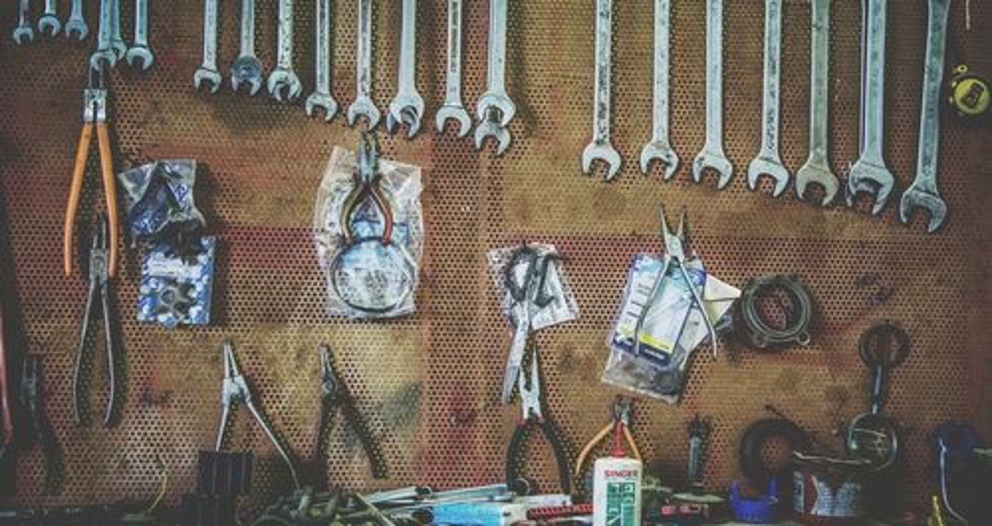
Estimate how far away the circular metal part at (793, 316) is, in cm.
234.6
